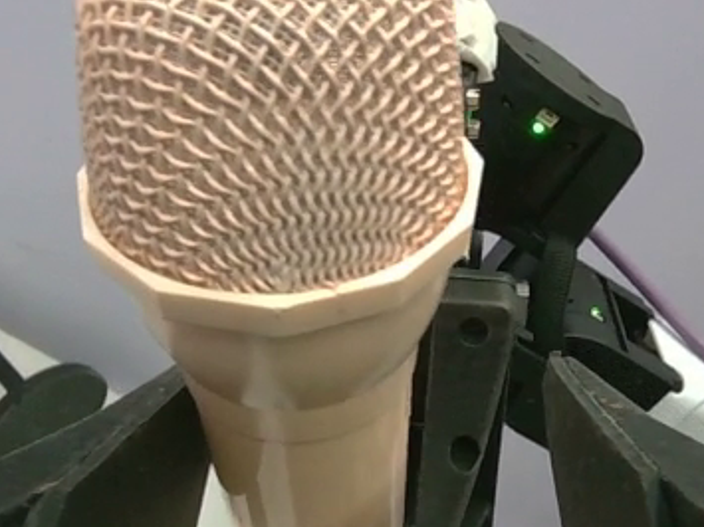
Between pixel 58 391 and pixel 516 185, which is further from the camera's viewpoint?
pixel 58 391

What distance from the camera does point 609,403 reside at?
0.115 meters

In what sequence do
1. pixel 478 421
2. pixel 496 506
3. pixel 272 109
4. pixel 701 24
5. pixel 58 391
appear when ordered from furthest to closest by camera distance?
pixel 496 506 → pixel 58 391 → pixel 701 24 → pixel 478 421 → pixel 272 109

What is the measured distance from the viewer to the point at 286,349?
0.102m

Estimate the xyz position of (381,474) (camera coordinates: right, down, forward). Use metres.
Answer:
(0.005, 0.037, 0.136)

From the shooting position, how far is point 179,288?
0.095 meters

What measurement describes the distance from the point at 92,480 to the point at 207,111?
0.045 meters

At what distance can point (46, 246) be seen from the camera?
77.9cm

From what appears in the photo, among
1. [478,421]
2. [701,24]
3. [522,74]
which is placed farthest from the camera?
[701,24]

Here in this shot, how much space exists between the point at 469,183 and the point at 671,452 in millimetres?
45

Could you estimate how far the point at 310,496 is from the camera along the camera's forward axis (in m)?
0.130

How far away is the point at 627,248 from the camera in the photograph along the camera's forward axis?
65.0 cm

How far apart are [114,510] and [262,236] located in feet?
0.132

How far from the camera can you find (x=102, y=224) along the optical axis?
99 mm

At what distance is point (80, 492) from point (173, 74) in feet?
0.159

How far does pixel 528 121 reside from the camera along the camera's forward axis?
10.05 inches

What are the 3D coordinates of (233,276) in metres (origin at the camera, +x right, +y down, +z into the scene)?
(-0.014, 0.002, 0.096)

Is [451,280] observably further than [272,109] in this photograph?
Yes

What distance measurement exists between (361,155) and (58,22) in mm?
659

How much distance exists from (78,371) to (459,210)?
23.45 inches

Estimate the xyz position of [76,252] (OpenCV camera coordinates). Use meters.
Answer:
(-0.266, -0.010, 0.775)

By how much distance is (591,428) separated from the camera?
109mm

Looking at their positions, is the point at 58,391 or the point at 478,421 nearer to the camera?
the point at 478,421
